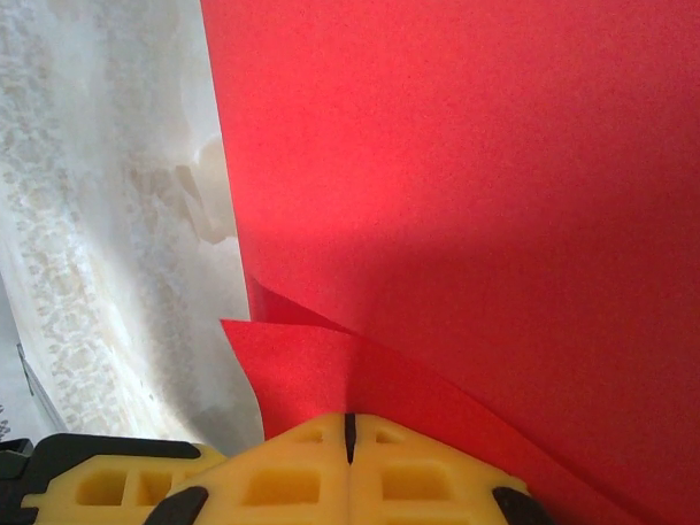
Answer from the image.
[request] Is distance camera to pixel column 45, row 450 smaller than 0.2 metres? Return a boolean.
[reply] true
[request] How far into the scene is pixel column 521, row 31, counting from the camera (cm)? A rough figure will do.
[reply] around 5 centimetres
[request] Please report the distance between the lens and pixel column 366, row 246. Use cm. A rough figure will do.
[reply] around 8 centimetres
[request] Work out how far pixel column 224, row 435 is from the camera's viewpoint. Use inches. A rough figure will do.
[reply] around 6 inches
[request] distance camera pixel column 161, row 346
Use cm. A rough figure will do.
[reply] around 17 centimetres
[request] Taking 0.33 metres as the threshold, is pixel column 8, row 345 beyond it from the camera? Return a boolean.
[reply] true
